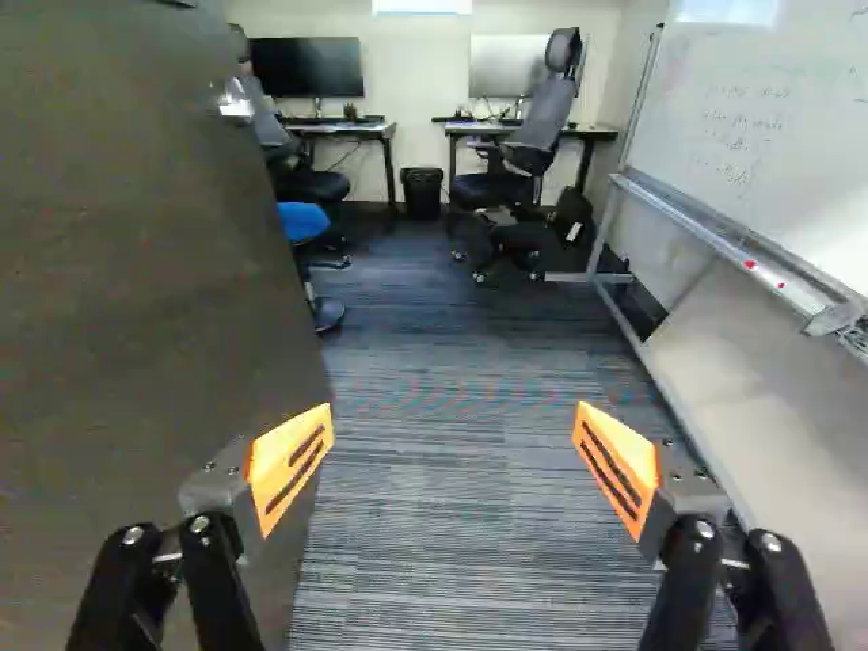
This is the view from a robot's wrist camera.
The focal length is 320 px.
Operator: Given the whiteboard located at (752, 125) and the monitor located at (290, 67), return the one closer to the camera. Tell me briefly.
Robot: The whiteboard, by the look of it.
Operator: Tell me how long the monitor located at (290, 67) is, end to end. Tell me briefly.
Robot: 2.5 ft or so.
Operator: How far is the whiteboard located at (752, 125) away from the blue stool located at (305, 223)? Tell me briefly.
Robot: About 4.9 ft, straight-line.
